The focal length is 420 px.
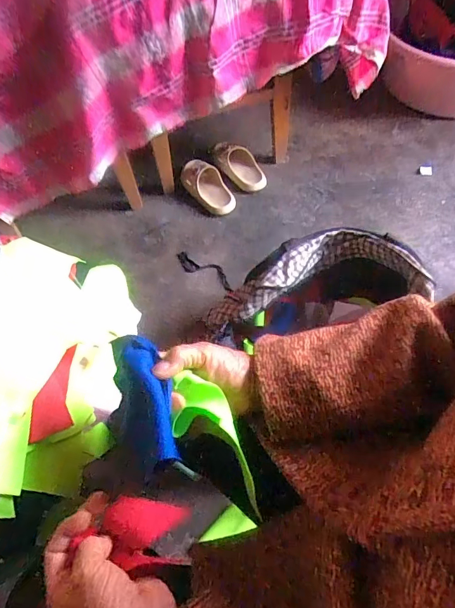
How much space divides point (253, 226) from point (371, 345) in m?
0.793

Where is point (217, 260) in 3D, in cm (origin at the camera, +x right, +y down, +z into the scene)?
(-2.5, -11.2, 108.6)

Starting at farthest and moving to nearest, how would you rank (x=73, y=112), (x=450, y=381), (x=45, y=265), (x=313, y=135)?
(x=313, y=135) → (x=73, y=112) → (x=45, y=265) → (x=450, y=381)

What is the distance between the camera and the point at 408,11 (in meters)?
1.402

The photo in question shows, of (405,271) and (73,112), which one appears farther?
(73,112)

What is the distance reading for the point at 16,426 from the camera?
0.387 metres

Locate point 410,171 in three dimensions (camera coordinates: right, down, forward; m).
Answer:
(0.508, -0.369, 1.167)

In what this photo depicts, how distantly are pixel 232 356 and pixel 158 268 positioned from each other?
72.2cm

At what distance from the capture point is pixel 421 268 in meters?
0.744

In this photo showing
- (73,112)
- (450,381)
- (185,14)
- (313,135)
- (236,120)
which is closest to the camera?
(450,381)

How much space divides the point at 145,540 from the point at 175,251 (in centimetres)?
84.0

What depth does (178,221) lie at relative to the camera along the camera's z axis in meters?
1.155

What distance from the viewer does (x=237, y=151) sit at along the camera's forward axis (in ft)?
3.916

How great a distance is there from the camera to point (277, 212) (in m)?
1.146

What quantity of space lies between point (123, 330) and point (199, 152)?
88.6 centimetres

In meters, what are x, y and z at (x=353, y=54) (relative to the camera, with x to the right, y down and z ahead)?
(0.284, -0.558, 0.943)

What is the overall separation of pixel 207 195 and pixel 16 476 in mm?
937

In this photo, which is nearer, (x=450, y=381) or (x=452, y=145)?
(x=450, y=381)

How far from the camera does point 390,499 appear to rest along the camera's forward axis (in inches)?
11.96

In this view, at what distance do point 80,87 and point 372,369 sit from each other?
0.786 metres

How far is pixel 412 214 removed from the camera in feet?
3.626

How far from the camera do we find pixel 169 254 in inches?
43.30

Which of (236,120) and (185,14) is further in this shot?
(236,120)
